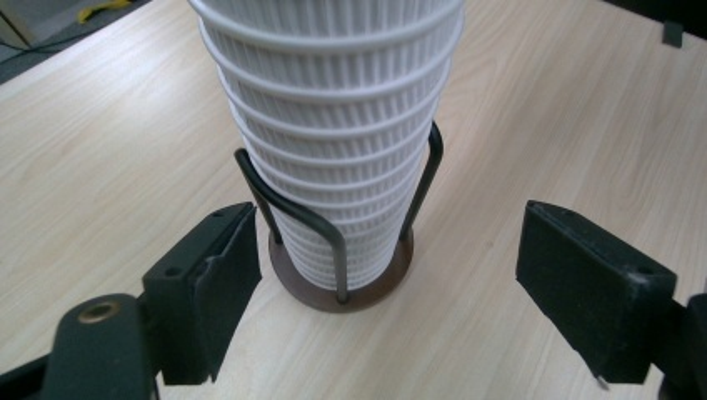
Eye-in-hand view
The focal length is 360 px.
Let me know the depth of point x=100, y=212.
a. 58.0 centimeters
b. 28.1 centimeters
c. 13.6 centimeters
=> b. 28.1 centimeters
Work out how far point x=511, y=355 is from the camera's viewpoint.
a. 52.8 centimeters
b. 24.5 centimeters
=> b. 24.5 centimeters
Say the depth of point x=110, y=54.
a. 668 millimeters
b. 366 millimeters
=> b. 366 millimeters
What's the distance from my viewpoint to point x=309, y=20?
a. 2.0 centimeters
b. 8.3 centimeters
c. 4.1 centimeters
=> b. 8.3 centimeters
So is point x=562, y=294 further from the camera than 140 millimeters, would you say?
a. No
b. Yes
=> a. No
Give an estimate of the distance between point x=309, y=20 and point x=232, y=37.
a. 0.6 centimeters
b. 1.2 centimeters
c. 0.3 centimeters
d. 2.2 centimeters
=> d. 2.2 centimeters
